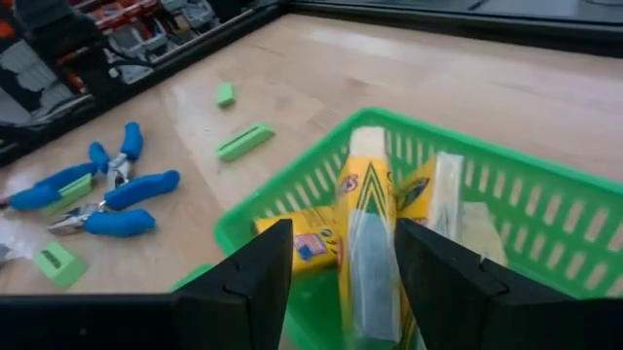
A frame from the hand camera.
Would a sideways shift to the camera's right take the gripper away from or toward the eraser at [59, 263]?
away from
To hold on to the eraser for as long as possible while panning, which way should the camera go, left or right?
left
